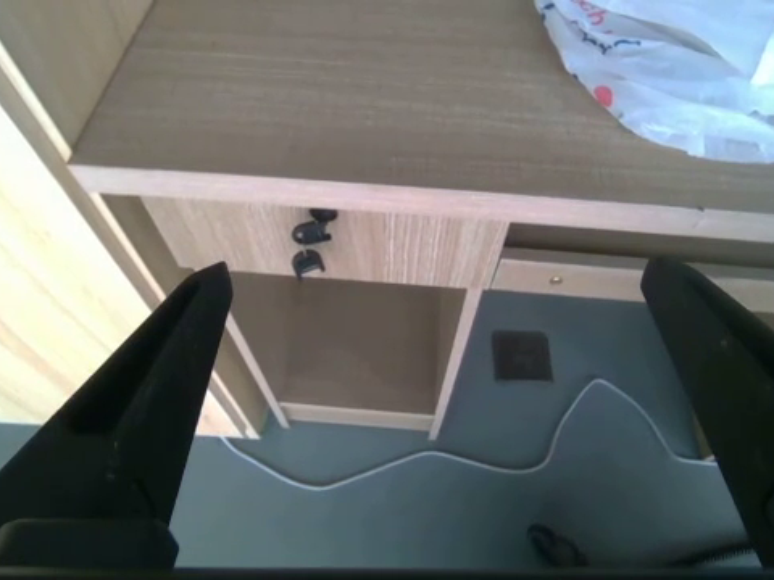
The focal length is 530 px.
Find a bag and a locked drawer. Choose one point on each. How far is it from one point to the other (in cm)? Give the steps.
Bag: at (728, 79), depth ≈ 35.0 cm
Locked drawer: at (397, 248), depth ≈ 45.5 cm
Offset across the image ≈ 24.3 cm
Depth offset = 45.5 − 35.0 = 10.5 cm
Straight-line distance = √(offset across the image² + depth offset²) = √(24.3² + 10.5²) = 26.5 cm
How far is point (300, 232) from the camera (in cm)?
40.9
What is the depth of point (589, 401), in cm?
106.7
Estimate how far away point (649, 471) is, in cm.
100.3
